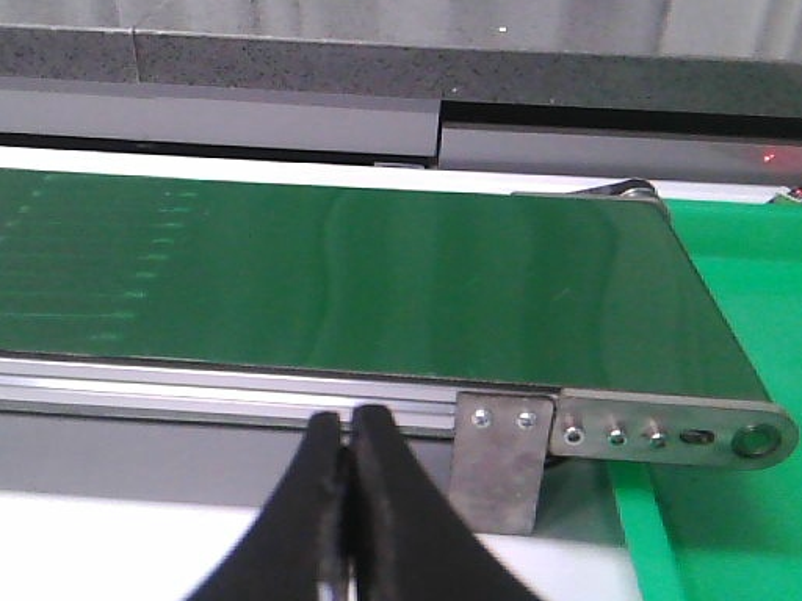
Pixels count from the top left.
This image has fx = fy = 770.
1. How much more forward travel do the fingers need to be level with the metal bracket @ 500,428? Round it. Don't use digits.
fourteen centimetres
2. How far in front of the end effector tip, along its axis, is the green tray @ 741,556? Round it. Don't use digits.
fourteen centimetres
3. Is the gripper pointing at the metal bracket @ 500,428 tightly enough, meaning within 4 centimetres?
nope
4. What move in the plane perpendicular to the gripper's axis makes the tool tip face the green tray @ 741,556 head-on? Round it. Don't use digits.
right fifteen centimetres; down fourteen centimetres
